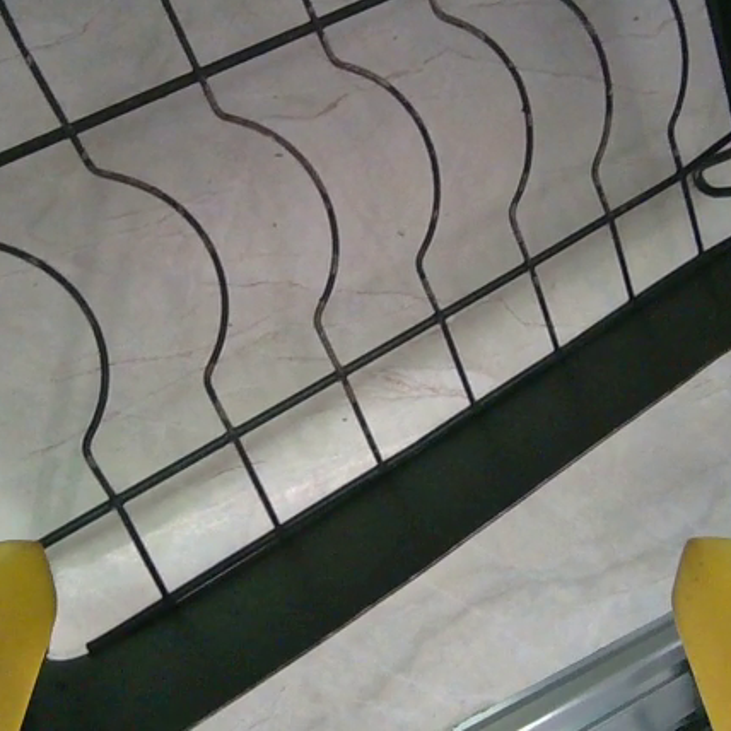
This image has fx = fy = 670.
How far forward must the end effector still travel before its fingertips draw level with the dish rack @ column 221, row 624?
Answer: About 2.3 inches.
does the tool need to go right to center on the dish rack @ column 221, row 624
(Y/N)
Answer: N
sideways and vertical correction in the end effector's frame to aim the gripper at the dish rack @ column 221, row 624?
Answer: Left: 1.5 inches, then down: 3.1 inches.
